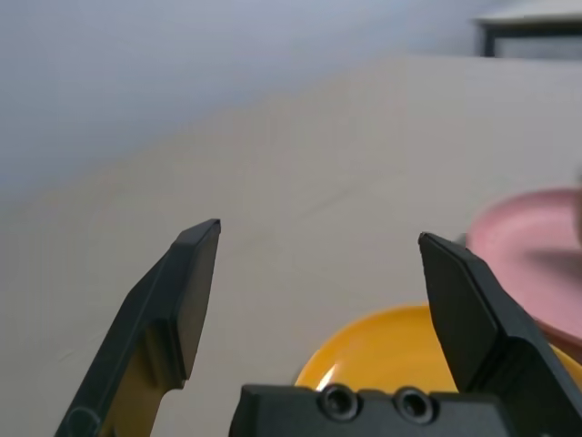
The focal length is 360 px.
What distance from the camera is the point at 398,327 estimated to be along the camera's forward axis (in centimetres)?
27.4

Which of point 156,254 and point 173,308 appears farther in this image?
point 156,254

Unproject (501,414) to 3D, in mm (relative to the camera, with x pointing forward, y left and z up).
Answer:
(60, -35, -33)

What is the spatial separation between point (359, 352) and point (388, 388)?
1.25 inches

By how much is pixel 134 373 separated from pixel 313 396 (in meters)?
0.04

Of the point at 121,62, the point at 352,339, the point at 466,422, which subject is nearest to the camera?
the point at 466,422

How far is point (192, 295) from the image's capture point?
0.09m

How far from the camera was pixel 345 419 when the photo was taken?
5.7cm

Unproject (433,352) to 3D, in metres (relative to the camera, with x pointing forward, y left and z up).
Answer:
(0.257, -0.103, -0.095)

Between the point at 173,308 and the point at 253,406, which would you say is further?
the point at 173,308

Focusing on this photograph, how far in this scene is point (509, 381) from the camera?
81mm

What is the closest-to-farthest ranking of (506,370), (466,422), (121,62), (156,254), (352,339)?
(466,422) → (506,370) → (352,339) → (156,254) → (121,62)

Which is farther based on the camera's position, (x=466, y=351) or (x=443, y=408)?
(x=466, y=351)

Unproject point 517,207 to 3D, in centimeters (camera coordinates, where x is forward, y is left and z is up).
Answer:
(33.0, -21.1, 1.2)

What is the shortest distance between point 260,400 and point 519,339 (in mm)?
57

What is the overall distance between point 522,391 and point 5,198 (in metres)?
0.84

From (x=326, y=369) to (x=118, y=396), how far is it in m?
0.22

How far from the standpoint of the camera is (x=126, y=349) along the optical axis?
7.2cm

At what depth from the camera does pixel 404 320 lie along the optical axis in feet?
0.90

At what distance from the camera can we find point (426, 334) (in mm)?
265

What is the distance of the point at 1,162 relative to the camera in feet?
2.13

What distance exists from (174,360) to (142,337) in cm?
1.4

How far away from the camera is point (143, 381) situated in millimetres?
77
